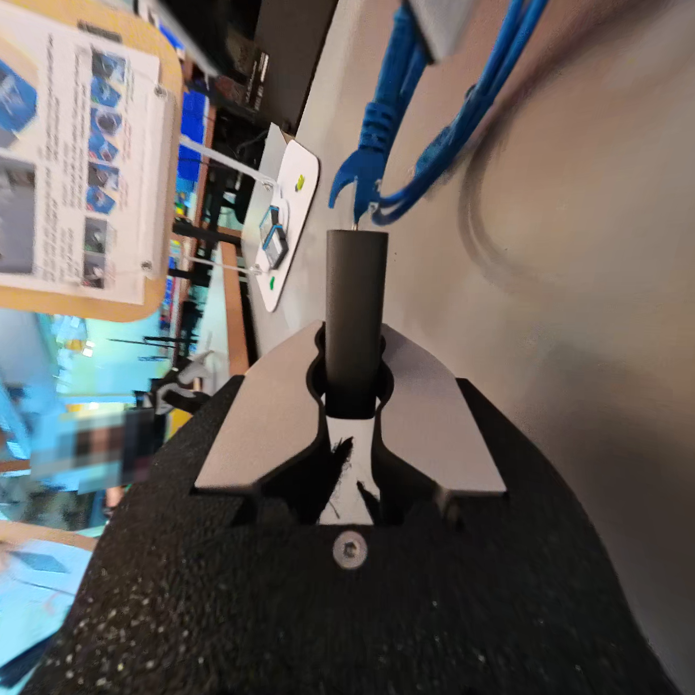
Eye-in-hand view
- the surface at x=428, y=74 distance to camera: 20.6 centimeters
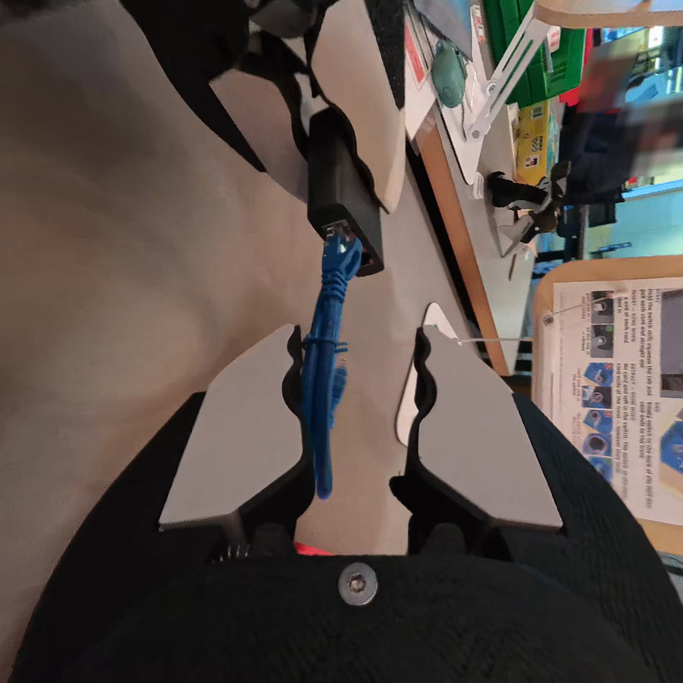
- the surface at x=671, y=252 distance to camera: 403.8 centimeters
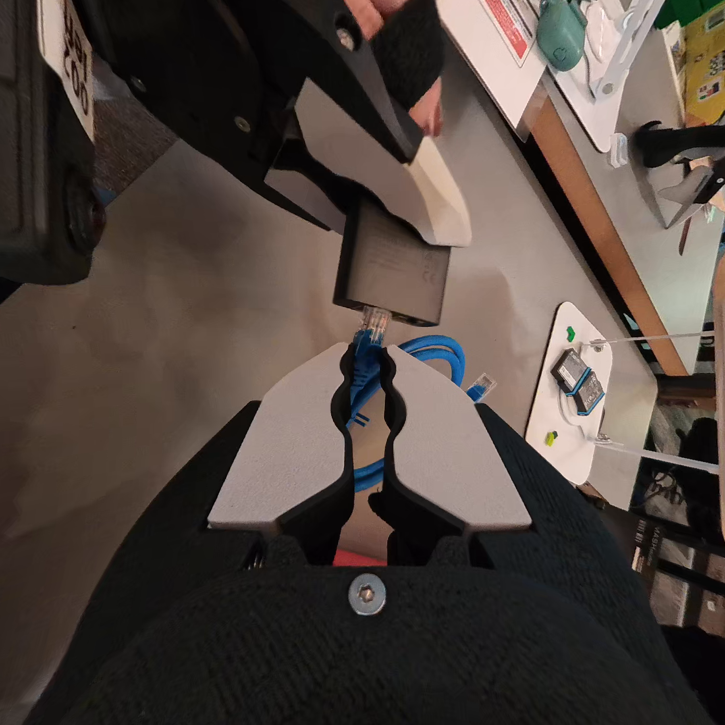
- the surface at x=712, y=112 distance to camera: 54.4 centimeters
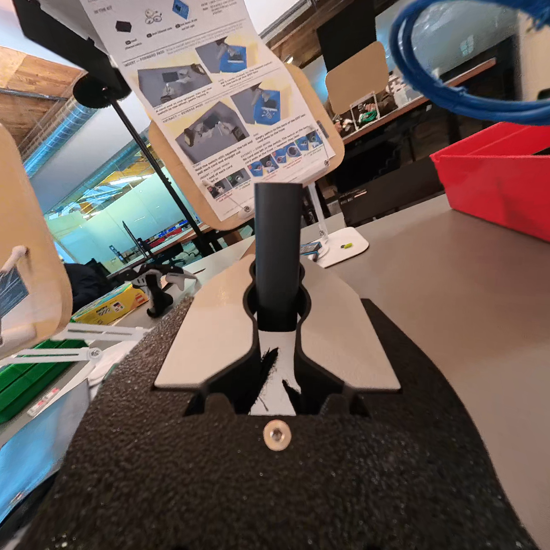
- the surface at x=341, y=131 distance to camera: 174.7 centimeters
